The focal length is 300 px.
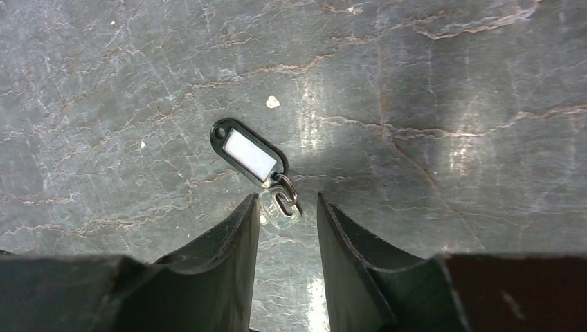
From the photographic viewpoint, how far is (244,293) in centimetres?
10.2

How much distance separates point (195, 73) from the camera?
0.163 metres

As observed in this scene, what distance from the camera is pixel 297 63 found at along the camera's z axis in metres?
0.140

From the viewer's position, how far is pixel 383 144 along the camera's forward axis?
135mm

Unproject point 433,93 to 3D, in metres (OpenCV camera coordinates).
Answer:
(0.058, -0.030, 0.122)

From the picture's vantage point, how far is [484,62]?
112mm

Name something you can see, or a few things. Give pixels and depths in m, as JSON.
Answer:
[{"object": "white label", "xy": [248, 154], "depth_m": 0.161}]

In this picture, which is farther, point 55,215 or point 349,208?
point 55,215

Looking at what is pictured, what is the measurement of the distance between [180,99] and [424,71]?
12.9cm

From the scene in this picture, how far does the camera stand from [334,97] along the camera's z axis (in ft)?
0.452

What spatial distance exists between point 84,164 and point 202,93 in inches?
5.02

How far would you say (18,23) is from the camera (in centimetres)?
20.7

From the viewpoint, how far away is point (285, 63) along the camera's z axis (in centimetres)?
14.2

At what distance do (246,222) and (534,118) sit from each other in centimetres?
11.4

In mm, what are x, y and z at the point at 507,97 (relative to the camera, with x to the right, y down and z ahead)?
(82, -26, 113)

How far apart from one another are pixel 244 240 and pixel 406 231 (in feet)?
0.268

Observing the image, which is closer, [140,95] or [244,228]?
[244,228]

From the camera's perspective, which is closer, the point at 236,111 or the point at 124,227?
the point at 236,111
